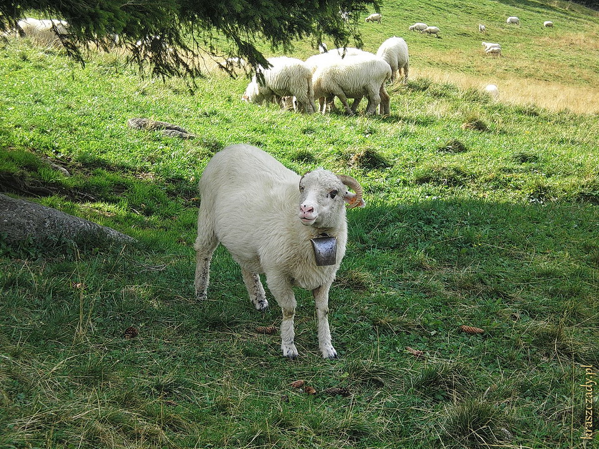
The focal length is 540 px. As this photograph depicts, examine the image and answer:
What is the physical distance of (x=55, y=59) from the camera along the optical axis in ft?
48.5

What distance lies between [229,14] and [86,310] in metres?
3.63

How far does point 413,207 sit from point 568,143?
6.29 m

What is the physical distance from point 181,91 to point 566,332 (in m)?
11.6

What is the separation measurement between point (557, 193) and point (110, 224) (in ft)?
22.4

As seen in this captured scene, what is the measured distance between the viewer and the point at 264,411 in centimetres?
372

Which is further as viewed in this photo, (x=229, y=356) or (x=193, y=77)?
(x=193, y=77)

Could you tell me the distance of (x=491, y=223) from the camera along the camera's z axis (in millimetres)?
7441

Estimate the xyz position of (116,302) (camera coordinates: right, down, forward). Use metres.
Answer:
(-1.72, 0.73, 5.09)

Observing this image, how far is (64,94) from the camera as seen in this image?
12.1 meters

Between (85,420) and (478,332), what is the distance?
349 centimetres

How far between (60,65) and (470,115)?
10.8 m

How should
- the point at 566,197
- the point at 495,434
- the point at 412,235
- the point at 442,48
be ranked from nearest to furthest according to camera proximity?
1. the point at 495,434
2. the point at 412,235
3. the point at 566,197
4. the point at 442,48

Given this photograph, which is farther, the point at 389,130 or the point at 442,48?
the point at 442,48

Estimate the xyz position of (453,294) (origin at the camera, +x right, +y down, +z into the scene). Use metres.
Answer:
(1.66, 0.75, 5.83)

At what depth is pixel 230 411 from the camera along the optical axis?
3.71 m

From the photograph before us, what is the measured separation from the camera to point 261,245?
4848 millimetres

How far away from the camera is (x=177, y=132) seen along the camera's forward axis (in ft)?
34.9

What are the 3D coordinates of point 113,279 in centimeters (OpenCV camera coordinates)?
(-189, 56, 553)

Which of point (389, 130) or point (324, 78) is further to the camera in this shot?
point (324, 78)

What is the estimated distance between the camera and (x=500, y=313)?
5.43 m

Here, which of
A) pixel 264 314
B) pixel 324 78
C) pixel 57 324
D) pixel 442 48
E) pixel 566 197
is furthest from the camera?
pixel 442 48

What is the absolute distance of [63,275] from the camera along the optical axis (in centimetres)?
543
